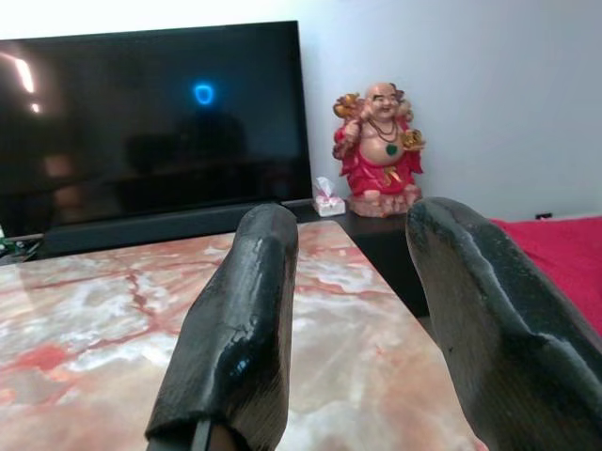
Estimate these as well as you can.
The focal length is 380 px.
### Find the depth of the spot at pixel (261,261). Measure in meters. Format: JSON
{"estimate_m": 0.068}

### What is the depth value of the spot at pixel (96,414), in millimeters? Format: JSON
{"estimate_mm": 332}

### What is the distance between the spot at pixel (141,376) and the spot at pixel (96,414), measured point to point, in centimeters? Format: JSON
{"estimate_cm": 5.2}

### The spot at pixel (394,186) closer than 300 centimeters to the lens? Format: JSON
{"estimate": true}

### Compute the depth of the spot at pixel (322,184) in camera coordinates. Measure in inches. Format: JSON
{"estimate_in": 57.4}

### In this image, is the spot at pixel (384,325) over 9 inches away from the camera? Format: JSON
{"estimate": true}

